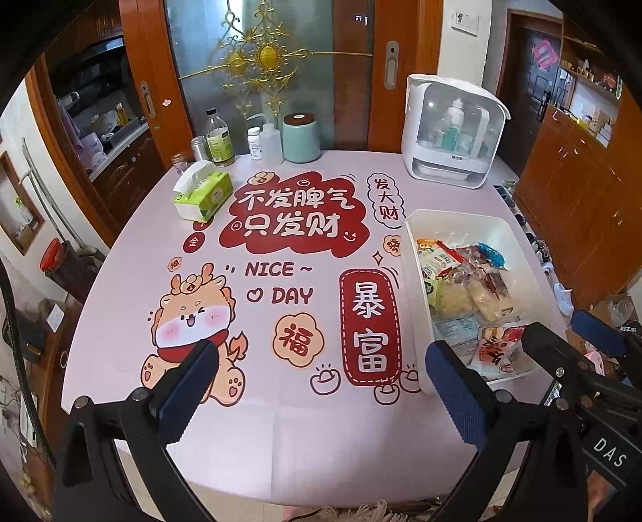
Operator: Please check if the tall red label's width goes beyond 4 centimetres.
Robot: Yep.
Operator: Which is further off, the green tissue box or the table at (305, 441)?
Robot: The green tissue box.
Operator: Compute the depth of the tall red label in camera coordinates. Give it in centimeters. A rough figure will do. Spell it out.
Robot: Thirty-nine centimetres.
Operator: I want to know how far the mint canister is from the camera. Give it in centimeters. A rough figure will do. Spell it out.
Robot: Sixty-one centimetres.
